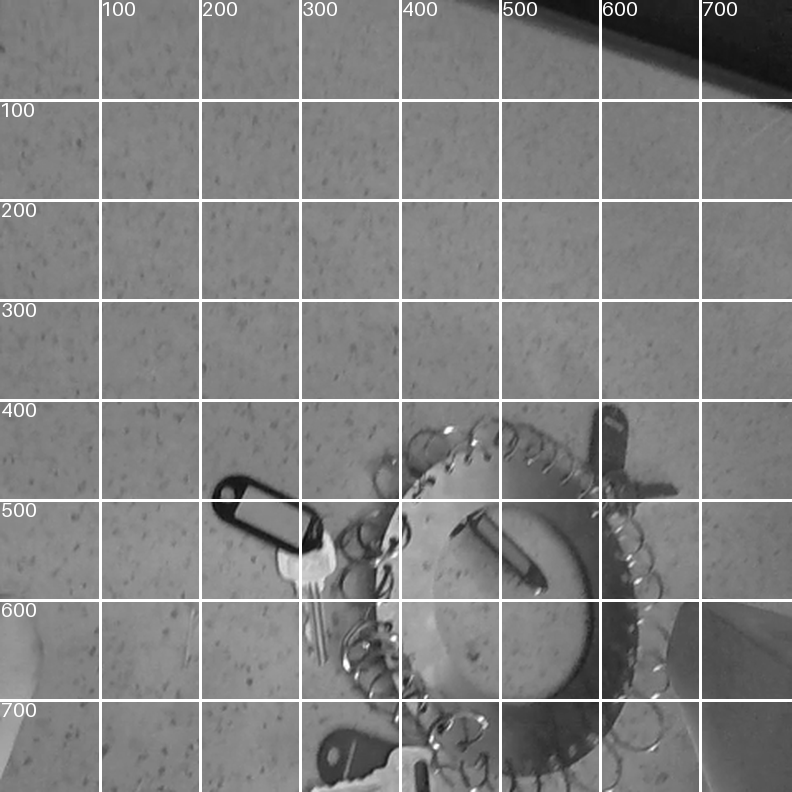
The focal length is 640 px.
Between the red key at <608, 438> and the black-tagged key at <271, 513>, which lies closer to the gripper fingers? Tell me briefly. Nearer: the black-tagged key
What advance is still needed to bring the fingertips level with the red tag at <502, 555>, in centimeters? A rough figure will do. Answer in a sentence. I'd say 16 cm.
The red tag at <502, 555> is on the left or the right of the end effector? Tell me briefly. Right!
